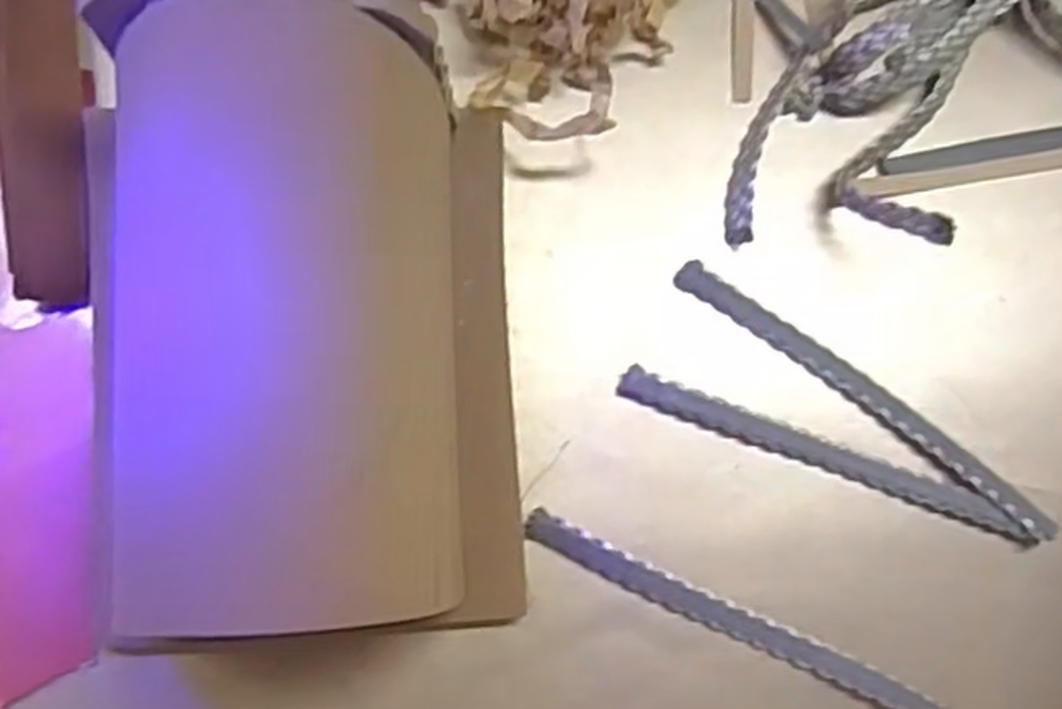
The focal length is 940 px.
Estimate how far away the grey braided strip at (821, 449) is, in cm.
39.6
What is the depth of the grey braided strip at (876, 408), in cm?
40.0
